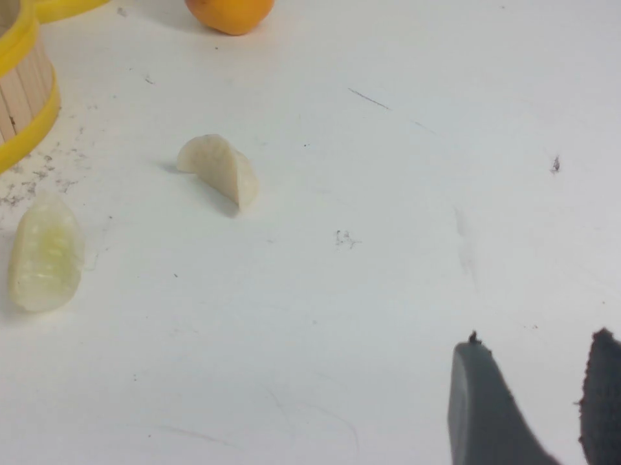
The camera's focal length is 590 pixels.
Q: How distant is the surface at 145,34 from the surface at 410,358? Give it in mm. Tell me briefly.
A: approx 371 millimetres
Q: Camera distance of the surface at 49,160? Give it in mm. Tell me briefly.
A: The surface at 49,160 sits about 361 millimetres away.
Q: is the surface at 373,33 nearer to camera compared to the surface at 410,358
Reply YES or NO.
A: NO.
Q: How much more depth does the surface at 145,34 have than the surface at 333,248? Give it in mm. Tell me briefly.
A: The surface at 145,34 is 184 millimetres farther back.
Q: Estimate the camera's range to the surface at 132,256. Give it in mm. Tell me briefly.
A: About 301 millimetres.
